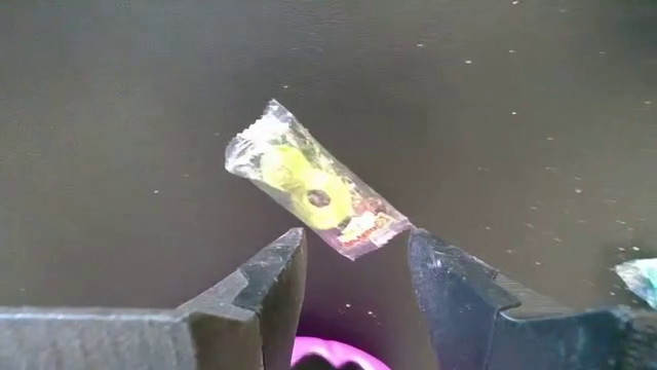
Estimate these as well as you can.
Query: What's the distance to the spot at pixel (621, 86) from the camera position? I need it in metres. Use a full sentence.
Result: From the viewpoint of this photo, the spot at pixel (621, 86) is 0.134 metres away.
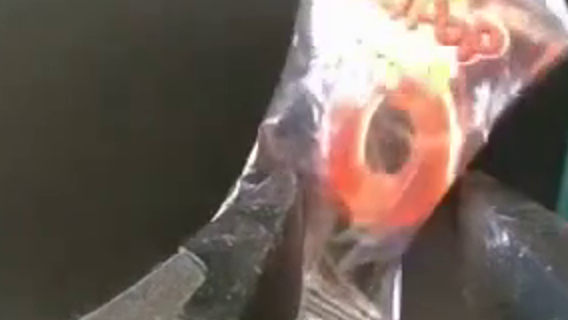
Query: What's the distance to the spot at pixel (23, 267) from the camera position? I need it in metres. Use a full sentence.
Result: From the viewpoint of this photo, the spot at pixel (23, 267) is 0.126 metres away.
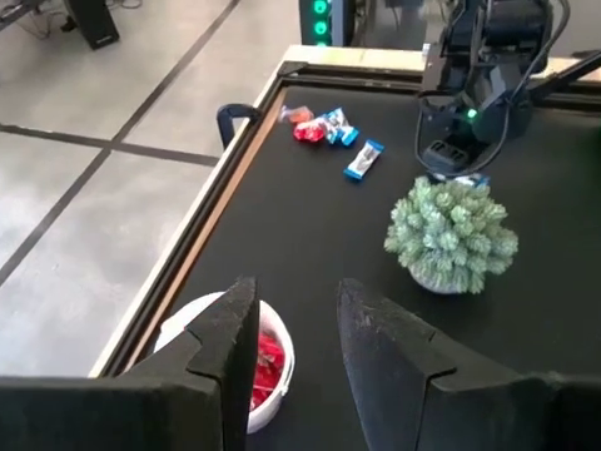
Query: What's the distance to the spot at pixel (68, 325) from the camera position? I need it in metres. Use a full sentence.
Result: From the viewpoint of this photo, the spot at pixel (68, 325) is 1.550 metres away.
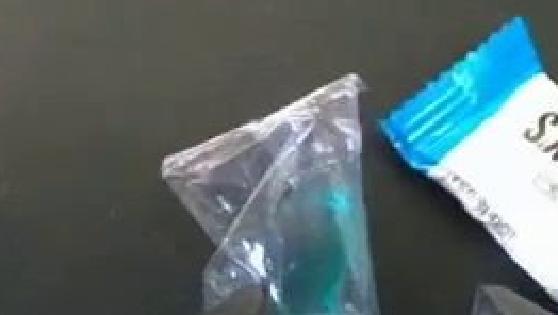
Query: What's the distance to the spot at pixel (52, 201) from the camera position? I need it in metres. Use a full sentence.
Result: From the viewpoint of this photo, the spot at pixel (52, 201) is 0.128 metres away.
